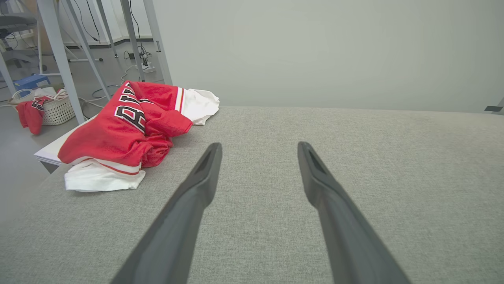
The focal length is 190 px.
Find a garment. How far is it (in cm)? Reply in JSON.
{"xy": [119, 144], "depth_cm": 24.4}
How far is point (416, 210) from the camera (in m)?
0.227
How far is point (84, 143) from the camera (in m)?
0.256
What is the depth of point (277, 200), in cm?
24.2
